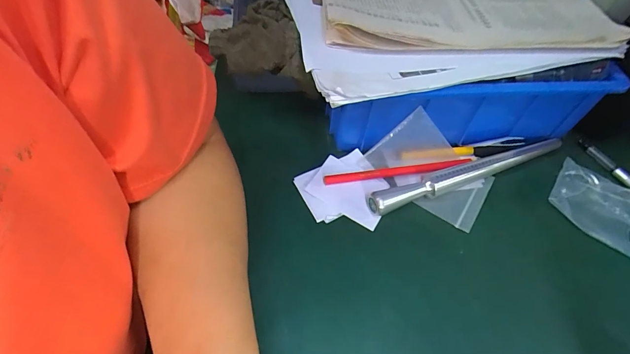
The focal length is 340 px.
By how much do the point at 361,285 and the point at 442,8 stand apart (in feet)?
0.930

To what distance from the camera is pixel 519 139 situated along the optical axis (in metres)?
0.354

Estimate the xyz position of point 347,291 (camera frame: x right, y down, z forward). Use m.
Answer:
(0.026, 0.093, 0.275)

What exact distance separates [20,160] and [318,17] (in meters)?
0.349

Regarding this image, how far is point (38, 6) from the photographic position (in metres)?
0.120

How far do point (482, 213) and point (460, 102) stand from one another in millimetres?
106

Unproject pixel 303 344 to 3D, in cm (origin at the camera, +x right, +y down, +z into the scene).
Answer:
(-0.8, 12.3, 24.8)

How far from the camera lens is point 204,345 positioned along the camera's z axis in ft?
0.598

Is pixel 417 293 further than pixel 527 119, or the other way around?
pixel 527 119

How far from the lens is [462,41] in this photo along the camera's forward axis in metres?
0.313

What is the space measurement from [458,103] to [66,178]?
0.996 ft

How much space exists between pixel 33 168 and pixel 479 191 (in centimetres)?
34.6

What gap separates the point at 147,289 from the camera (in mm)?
208

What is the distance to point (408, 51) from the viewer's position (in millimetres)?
309

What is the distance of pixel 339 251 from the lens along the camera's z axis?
0.968ft

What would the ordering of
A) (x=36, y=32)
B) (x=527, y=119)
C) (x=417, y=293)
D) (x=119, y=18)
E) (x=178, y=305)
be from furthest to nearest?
(x=527, y=119), (x=417, y=293), (x=178, y=305), (x=119, y=18), (x=36, y=32)

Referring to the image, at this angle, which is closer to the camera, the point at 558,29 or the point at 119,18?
the point at 119,18

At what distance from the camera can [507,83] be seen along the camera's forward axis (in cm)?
31.1

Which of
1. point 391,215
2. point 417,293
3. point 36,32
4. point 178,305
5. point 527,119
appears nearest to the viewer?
point 36,32

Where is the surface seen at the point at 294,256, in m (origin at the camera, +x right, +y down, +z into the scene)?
(-0.018, 0.068, 0.291)

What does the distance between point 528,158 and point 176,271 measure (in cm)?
35.3

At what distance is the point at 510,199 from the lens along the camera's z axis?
0.335 m

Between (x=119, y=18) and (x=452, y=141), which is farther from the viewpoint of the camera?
(x=452, y=141)
